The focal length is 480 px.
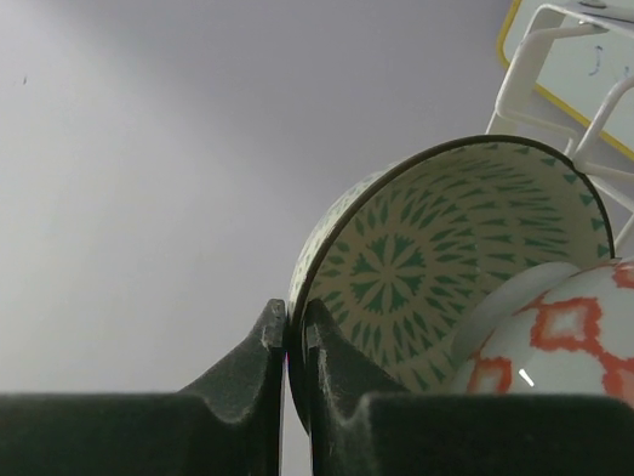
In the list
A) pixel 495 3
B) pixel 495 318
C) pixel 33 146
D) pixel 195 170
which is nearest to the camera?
pixel 495 318

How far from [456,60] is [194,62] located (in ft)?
0.855

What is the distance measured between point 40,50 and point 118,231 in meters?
0.224

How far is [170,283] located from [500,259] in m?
0.415

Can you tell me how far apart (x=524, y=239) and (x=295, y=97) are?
13.39 inches

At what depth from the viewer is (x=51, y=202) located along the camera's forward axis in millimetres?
552

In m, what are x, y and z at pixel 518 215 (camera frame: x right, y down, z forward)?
(0.074, -0.008, 0.179)

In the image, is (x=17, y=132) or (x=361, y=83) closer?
(x=361, y=83)

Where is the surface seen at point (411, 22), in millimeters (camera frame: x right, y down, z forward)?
(86, -197, 446)

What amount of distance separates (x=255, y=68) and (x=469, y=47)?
20.5cm

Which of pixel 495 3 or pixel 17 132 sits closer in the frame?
pixel 495 3

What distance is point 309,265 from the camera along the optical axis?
5.52 inches

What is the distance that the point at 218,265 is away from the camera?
0.512 metres

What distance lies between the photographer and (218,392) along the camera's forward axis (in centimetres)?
7.6

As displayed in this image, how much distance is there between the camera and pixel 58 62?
0.531 metres

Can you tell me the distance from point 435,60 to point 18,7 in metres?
0.468

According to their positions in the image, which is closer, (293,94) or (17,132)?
(293,94)

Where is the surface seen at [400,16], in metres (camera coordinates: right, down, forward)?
(0.077, -0.204, 0.448)

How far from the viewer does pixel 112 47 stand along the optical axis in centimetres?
51.5

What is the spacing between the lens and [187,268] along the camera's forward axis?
1.707 feet

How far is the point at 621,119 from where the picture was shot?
36.9cm

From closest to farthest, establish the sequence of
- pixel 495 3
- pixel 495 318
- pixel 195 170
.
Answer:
pixel 495 318 < pixel 495 3 < pixel 195 170

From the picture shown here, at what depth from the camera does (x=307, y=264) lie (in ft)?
0.472
